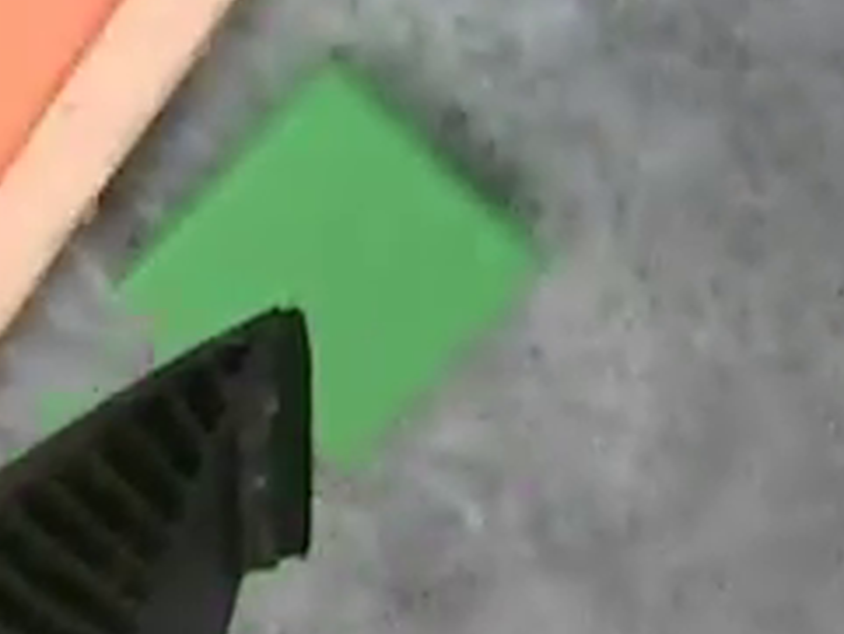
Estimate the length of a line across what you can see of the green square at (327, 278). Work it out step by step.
Actual size ≈ 3.8 cm
Endpoints: (218, 175), (437, 382)
Size in pixels = √((437 − 218)² + (382 − 175)²) = 301 px
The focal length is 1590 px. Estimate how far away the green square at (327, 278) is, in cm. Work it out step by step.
Depth = focal length × actual size ÷ size in pixels = 1590 × 3.8 ÷ 301 = 20.1 cm
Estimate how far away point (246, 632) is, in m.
0.22
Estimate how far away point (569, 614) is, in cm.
22.1
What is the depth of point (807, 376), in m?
0.21
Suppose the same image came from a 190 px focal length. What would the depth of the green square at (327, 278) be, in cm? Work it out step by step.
Depth = focal length × actual size ÷ size in pixels = 190 × 3.8 ÷ 301 = 2.4 cm
